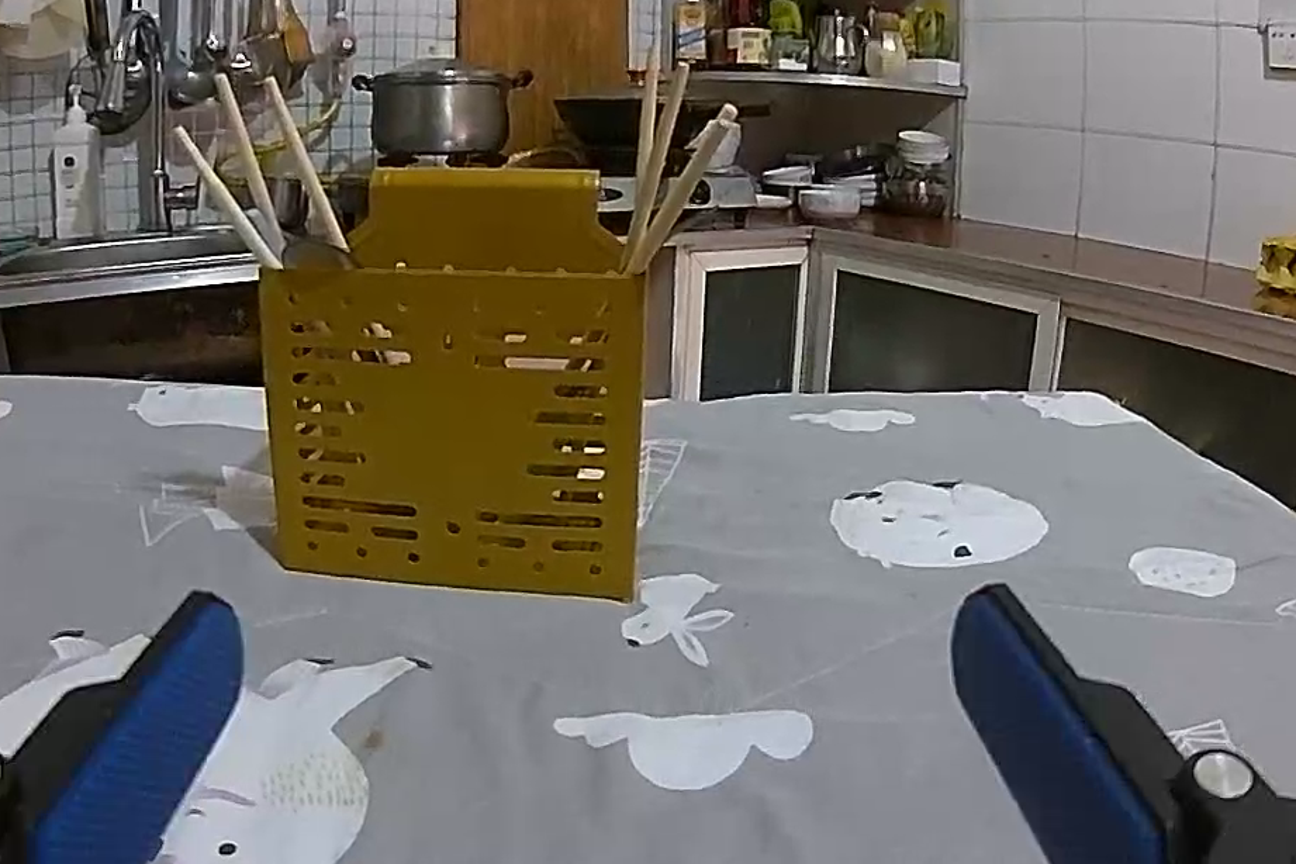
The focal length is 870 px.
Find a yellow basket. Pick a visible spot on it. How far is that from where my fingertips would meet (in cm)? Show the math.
Where the fingertips would meet: pixel (599, 577), depth ≈ 12.9 cm
Yellow basket: pixel (452, 383), depth ≈ 32.6 cm
Forward = object depth - fingertip depth = 32.6 - 12.9 = 19.7 cm
Right of the fingertips ≈ -5.4 cm
Down from the fingertips ≈ -2.0 cm
Distance = √(forward² + right² + down²) = √(19.7² + (-5.4)² + (-2.0)²) = 20.5 cm
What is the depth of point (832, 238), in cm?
160.7
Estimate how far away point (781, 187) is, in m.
2.082
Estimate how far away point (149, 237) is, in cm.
139.8
